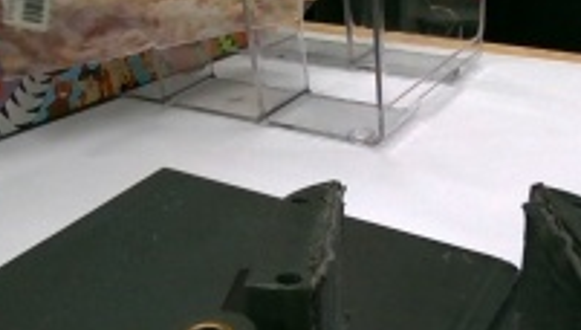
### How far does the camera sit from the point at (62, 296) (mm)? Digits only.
193

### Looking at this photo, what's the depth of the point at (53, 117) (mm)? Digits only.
418

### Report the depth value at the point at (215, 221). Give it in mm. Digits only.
219

